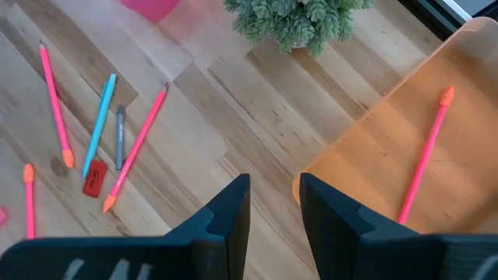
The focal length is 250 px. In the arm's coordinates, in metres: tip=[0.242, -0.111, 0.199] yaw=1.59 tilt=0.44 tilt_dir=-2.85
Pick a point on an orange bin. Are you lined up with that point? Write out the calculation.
Orange bin: at (373, 147)
Spot straight below the gripper: (283, 165)
Gap right in the picture ≈ 0.110 m
Gap up in the picture ≈ 0.023 m
Picture right, in the arm's axes = (cos(yaw), sin(yaw)) = (cos(1.59), sin(1.59)) = (-0.019, 1.000)
Picture up, in the arm's axes = (-sin(yaw), cos(yaw)) = (-1.000, -0.019)
Move = gap right × picture right + gap up × picture up = 0.110 × (-0.019, 1.000) + 0.023 × (-1.000, -0.019) = (-0.025, 0.110) m
New position = tip + move = (0.242, -0.111) + (-0.025, 0.110) = (0.217, -0.001) m
Distance to move = √((-0.025)² + 0.110²) = 0.113 m
Lined up (within 0.02 m)? 0.113 ≥ 0.02, so no
